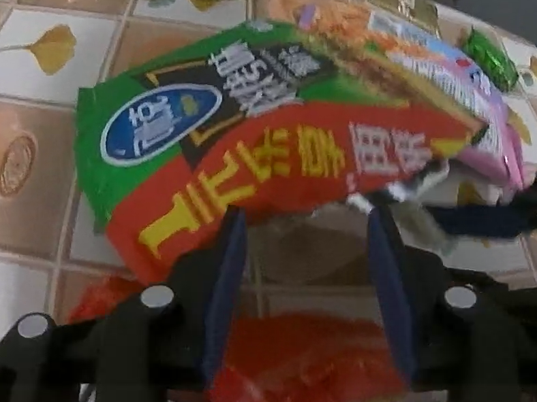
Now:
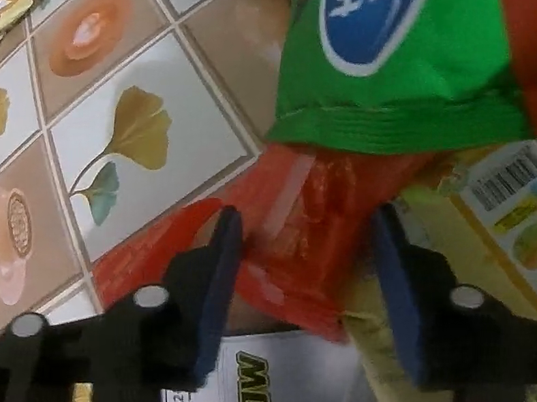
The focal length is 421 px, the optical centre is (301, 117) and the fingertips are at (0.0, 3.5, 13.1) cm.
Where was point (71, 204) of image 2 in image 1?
[80, 198]
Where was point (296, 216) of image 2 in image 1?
[297, 376]
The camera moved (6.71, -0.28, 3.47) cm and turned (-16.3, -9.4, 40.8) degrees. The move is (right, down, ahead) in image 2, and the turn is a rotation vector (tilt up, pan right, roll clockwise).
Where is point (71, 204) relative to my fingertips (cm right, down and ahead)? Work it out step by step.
In image 1: (80, 198)
Lens distortion: too large to triangulate
Depth ≈ 18.6 cm
Right of the camera ≈ -11.6 cm
Down from the camera ≈ 4.4 cm
From the fingertips = (right, down, depth) - fingertips = (-11.6, 4.4, 18.6) - (0.0, 3.5, 13.1) = (-11.6, 0.9, 5.5) cm
If I closed now, would that point be between the fingertips? no
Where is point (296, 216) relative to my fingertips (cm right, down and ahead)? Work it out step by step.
In image 1: (297, 376)
Lens distortion: too large to triangulate
Depth ≈ 11.1 cm
Right of the camera = (x - centre x) · depth / focal length = (296 - 301) · 11.1 / 421 = -0.1 cm
Down from the camera = (y - centre y) · depth / focal length = (216 - 117) · 11.1 / 421 = 2.6 cm
From the fingertips = (right, down, depth) - fingertips = (-0.1, 2.6, 11.1) - (0.0, 3.5, 13.1) = (-0.1, -0.9, -2.0) cm
If I closed now, would that point be between the fingertips? maybe
